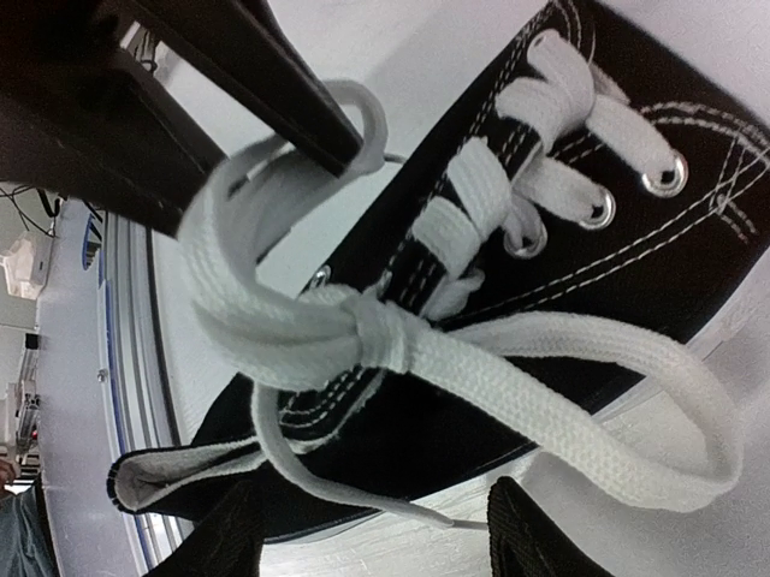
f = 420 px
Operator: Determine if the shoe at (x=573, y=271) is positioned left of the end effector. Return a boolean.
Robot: false
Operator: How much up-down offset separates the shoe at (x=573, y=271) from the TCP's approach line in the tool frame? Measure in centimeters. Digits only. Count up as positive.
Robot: 5.7
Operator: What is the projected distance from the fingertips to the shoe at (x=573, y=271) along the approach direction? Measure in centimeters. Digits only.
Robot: 0.8
